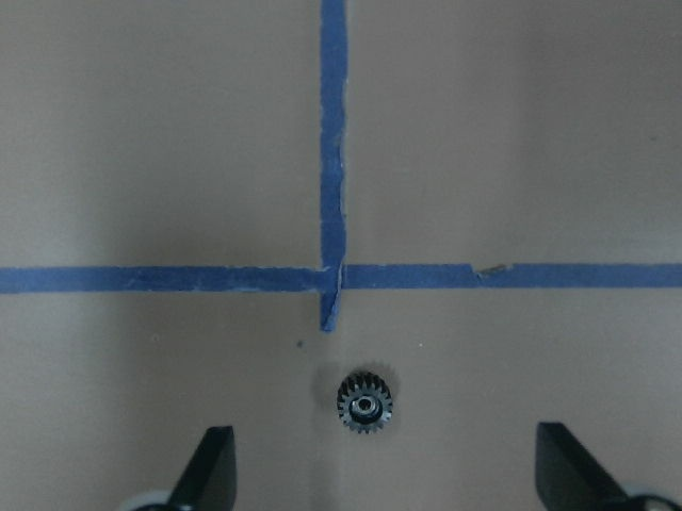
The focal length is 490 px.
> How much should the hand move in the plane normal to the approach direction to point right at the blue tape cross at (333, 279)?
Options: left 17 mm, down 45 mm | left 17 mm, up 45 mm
left 17 mm, up 45 mm
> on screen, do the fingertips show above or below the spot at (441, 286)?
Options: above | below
below
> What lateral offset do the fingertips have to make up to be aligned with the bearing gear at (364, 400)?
left 4 mm
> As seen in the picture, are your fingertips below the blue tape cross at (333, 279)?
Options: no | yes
yes
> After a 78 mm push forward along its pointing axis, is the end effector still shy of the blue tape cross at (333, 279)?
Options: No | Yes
No
